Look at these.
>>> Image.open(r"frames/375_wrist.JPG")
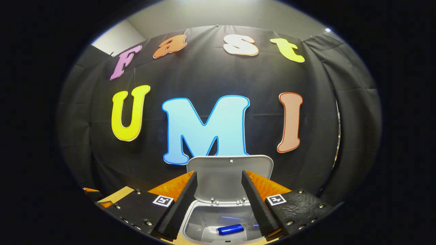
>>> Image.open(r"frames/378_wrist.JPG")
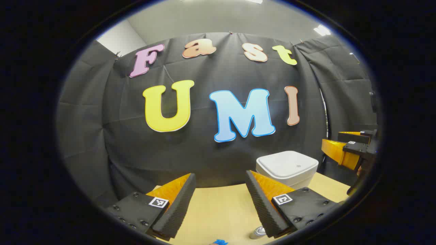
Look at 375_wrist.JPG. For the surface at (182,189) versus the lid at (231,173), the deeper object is the lid at (231,173).
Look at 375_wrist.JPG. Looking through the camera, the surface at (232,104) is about 0.380 m away.
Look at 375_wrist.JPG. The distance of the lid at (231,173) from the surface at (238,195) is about 0.095 m.
